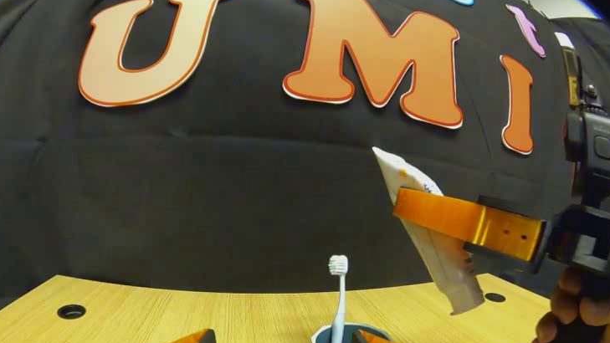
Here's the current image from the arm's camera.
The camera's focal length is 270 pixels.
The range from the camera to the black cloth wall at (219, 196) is 17.4in.
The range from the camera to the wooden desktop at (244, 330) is 13.5in.
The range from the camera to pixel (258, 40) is 16.9in.
